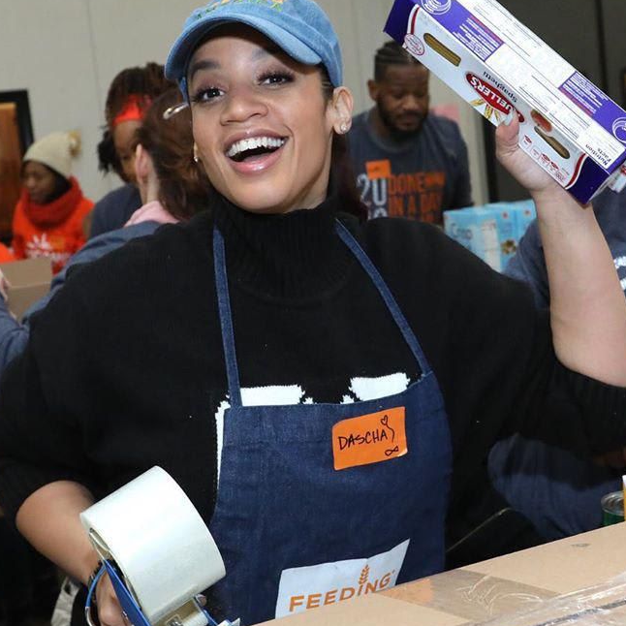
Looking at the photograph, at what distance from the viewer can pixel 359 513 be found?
50.6 inches

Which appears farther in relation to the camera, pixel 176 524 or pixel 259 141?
pixel 259 141

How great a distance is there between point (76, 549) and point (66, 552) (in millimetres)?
19

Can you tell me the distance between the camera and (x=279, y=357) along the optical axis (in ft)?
4.26

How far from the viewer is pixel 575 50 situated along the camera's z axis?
760 centimetres

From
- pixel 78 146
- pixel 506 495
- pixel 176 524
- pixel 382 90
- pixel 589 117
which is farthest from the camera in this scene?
pixel 78 146

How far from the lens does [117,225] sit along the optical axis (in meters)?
3.48

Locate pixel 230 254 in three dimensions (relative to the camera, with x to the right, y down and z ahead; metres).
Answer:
(-0.10, -0.07, 1.37)

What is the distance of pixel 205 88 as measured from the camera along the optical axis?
4.48 feet

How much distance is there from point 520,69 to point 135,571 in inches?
25.7

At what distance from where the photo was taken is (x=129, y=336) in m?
1.31

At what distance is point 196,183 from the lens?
2.09m

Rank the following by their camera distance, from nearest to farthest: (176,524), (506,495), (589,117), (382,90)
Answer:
(176,524)
(589,117)
(506,495)
(382,90)

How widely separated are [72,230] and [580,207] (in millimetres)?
4377

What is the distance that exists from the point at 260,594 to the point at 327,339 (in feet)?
0.97

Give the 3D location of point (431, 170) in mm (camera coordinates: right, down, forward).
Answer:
(515, -621, 4911)

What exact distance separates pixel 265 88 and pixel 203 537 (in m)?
0.60

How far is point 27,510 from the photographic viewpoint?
1.38 meters

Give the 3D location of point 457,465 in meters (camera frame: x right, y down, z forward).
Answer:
(0.18, 0.19, 1.42)

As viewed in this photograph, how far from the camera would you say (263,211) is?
1.37 m

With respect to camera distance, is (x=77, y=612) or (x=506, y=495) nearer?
(x=77, y=612)

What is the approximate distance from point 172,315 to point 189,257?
0.08m

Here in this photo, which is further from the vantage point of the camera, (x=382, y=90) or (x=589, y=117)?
(x=382, y=90)
